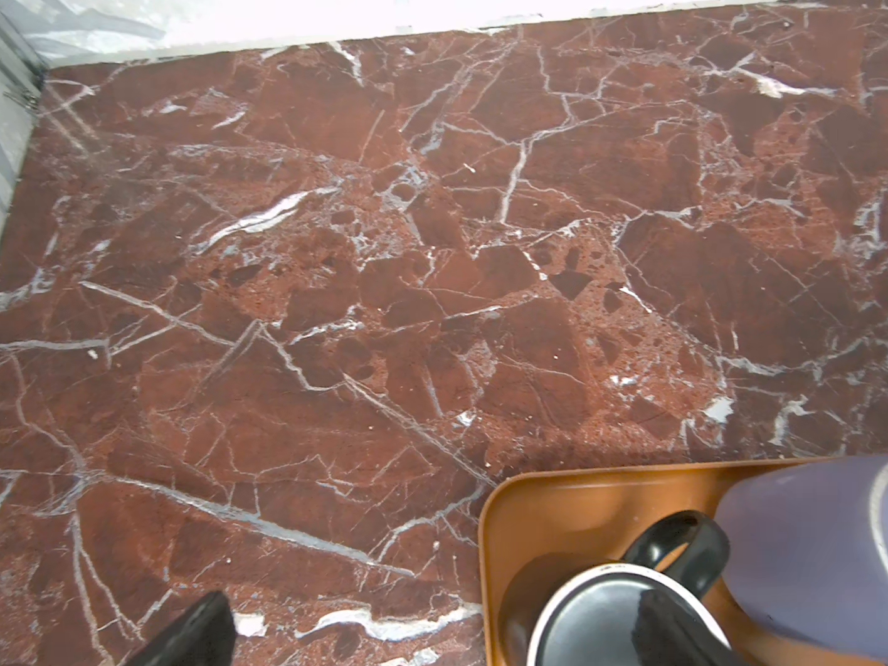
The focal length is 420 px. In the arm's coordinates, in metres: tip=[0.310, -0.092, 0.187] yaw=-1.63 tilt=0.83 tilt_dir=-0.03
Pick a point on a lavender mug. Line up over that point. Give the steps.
Lavender mug: pixel (850, 554)
Where the gripper would land: (436, 573)
Gap right in the image ≈ 0.175 m
Gap up in the image ≈ 0.010 m
Image right, in the arm's axes = (cos(yaw), sin(yaw)) = (cos(-1.63), sin(-1.63)) = (-0.059, -0.998)
Image up, in the arm's axes = (-sin(yaw), cos(yaw)) = (0.998, -0.059)
Move = gap right × image right + gap up × image up = 0.175 × (-0.059, -0.998) + 0.010 × (0.998, -0.059) = (0.000, -0.175) m
Target = tip + move = (0.310, -0.092) + (0.000, -0.175) = (0.310, -0.267) m
Distance to move = √(0.000² + (-0.175)²) = 0.175 m
Already lined up (within 0.02 m)? 0.175 ≥ 0.02, so no
